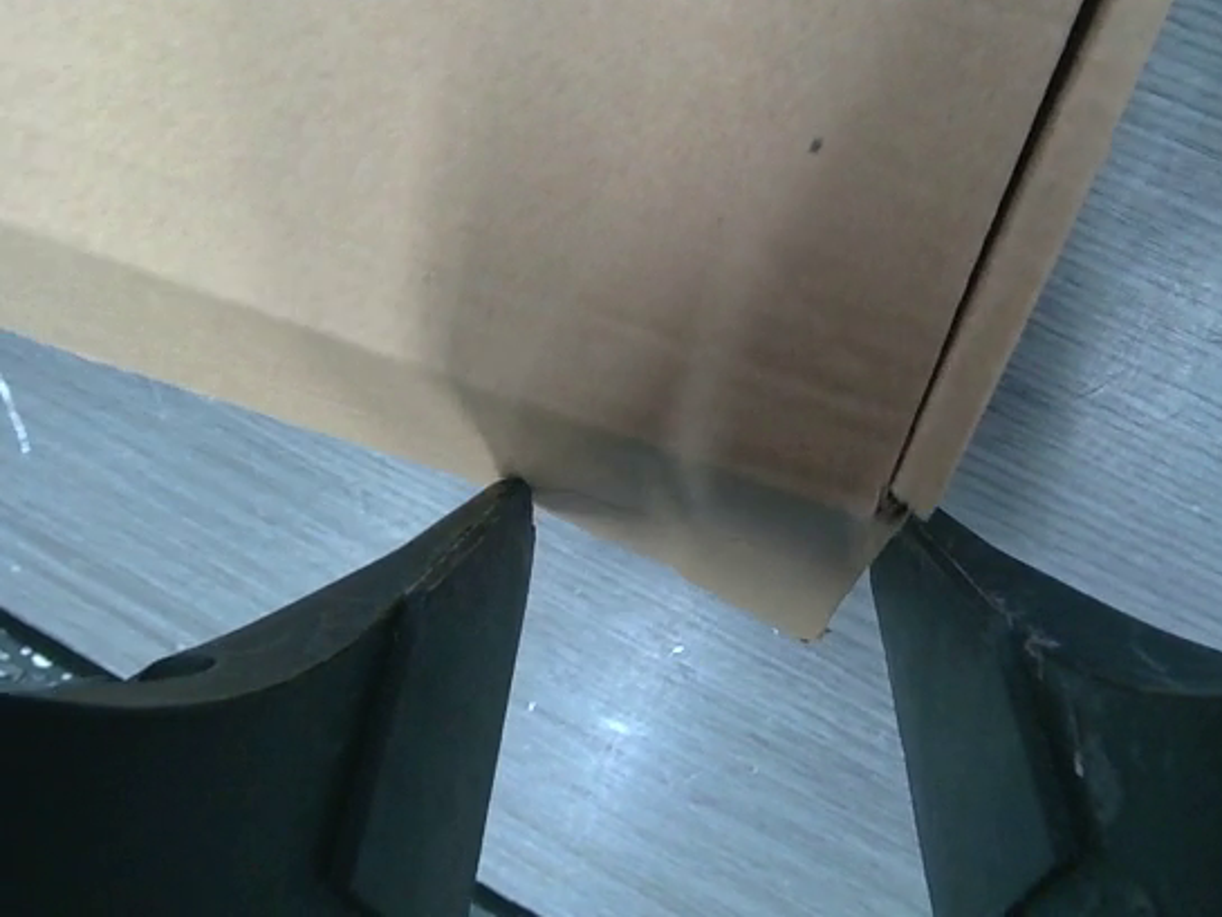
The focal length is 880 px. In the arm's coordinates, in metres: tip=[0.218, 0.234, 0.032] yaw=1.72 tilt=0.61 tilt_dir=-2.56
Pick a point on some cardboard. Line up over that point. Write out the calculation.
Cardboard: pixel (611, 171)
Where the gripper would land: (692, 494)
Error right in the picture ≈ -0.002 m
Error up in the picture ≈ 0.055 m
Picture right, in the arm's axes = (cos(yaw), sin(yaw)) = (cos(1.72), sin(1.72)) = (-0.149, 0.989)
Picture up, in the arm's axes = (-sin(yaw), cos(yaw)) = (-0.989, -0.149)
Move = error right · picture right + error up · picture up = -0.002 · (-0.149, 0.989) + 0.055 · (-0.989, -0.149) = (-0.054, -0.010) m
Target = tip + move = (0.218, 0.234) + (-0.054, -0.010) = (0.164, 0.224) m
Length of the move = √((-0.054)² + (-0.010)²) = 0.055 m
Lined up before moving (within 0.02 m)? 0.055 ≥ 0.02, so no
